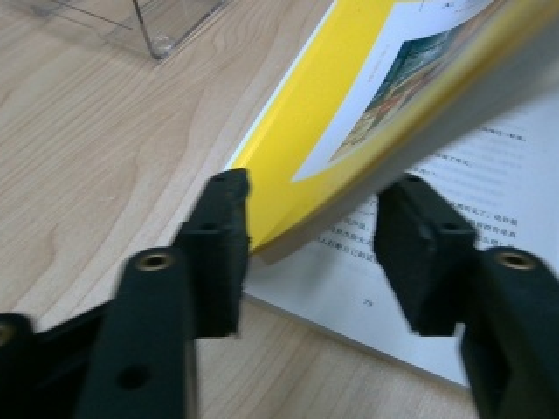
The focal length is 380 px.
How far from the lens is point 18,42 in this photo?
0.246m

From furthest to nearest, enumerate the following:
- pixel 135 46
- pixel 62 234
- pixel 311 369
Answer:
pixel 135 46, pixel 62 234, pixel 311 369

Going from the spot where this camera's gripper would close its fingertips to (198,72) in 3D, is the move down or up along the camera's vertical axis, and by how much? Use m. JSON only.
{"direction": "up", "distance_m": 0.084}

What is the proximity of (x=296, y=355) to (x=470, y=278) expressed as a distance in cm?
8.4

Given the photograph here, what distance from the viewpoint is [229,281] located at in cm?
8.2

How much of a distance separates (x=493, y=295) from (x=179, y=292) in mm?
55

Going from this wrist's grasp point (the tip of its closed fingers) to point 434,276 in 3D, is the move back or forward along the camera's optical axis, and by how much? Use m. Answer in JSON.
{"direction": "back", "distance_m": 0.035}

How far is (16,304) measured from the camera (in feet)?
0.504

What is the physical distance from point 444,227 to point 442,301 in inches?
0.64

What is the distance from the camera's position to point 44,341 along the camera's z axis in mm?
66

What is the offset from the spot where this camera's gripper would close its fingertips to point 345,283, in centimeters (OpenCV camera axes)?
(1.5, 2.9, 4.6)

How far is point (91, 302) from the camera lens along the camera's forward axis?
15.3cm

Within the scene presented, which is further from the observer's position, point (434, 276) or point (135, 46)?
point (135, 46)

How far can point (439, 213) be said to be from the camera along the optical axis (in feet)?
0.262

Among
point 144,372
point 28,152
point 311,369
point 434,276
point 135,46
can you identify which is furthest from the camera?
point 135,46

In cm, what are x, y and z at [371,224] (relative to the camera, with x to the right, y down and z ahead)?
(4.2, 0.7, 17.2)

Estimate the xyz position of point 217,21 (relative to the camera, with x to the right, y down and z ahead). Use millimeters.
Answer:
(-42, -127, 257)

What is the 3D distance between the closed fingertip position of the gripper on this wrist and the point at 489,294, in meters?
0.053

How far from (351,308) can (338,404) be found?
36 mm

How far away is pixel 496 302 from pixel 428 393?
0.289 ft

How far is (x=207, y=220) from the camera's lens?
0.084 metres

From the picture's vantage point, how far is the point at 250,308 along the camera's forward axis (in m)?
0.152

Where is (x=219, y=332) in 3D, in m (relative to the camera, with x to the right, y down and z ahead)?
(-0.014, 0.028, 0.087)

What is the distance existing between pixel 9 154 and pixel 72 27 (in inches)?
4.33

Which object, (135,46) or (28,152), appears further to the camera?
(135,46)

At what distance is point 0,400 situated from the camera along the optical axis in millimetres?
52

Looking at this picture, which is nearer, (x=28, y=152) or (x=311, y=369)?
(x=311, y=369)
